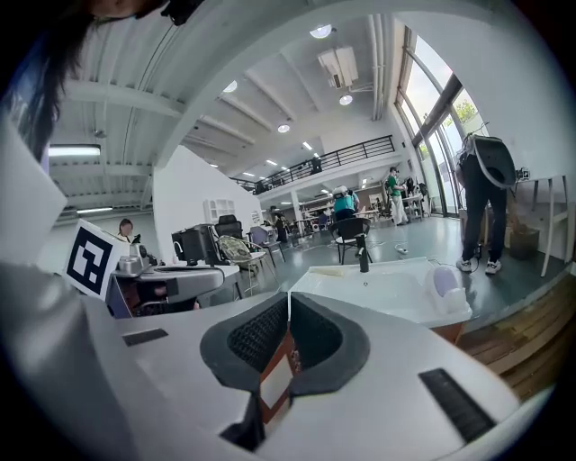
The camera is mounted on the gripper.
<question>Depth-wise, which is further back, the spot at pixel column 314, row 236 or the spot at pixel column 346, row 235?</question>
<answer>the spot at pixel column 314, row 236</answer>
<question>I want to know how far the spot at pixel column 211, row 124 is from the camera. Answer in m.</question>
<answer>4.85 m</answer>
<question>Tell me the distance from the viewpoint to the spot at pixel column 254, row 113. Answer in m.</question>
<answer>4.99 m</answer>
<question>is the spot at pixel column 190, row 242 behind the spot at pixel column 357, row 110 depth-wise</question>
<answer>no</answer>
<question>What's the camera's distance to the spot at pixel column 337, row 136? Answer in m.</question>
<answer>5.50 m</answer>
